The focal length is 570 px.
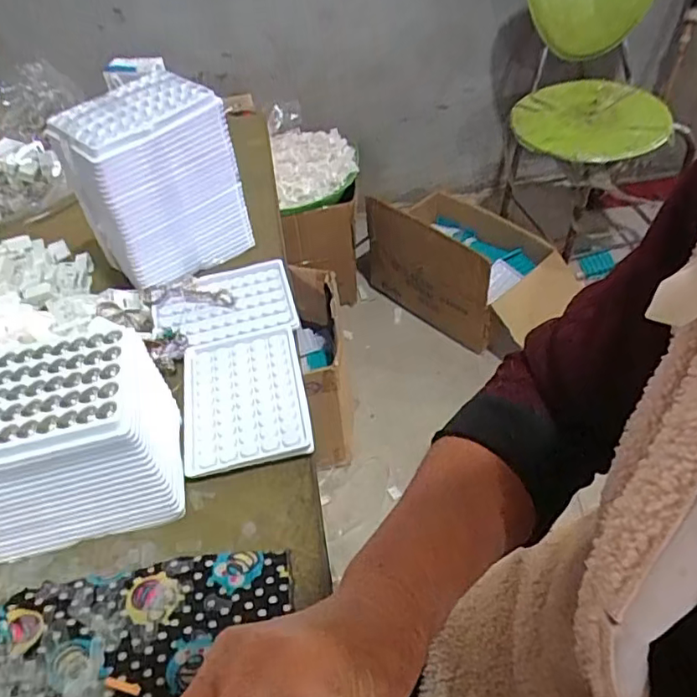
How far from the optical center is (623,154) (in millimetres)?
1194

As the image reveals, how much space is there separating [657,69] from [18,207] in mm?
1629

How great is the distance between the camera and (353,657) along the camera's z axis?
0.21m

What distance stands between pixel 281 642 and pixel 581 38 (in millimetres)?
1441

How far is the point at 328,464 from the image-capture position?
1.19 m

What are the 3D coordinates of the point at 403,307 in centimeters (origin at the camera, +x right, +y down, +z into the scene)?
(14.4, -10.6, 149.9)

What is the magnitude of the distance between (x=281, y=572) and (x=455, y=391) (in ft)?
3.36

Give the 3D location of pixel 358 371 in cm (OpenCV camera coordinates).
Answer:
(2.6, 5.7, 141.0)

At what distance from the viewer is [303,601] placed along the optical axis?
35.5cm

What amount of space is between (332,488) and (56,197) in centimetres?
75.6

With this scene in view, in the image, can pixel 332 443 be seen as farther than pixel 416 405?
No

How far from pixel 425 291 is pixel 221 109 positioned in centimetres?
94.9

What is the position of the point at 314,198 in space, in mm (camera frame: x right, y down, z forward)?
(-79, -349, 1328)

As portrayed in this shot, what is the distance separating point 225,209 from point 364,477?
76.5 cm

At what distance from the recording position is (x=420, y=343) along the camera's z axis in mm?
1426

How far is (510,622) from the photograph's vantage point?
455 mm

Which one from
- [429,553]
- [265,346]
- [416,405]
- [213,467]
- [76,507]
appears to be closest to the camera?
[429,553]

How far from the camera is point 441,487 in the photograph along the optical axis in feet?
1.07

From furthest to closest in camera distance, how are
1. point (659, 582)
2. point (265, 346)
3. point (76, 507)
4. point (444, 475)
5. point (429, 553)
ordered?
point (265, 346) → point (76, 507) → point (444, 475) → point (429, 553) → point (659, 582)

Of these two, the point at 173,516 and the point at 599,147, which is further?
the point at 599,147

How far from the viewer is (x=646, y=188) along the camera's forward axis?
5.359ft

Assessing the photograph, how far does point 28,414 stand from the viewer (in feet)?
1.14

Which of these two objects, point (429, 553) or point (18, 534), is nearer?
point (429, 553)
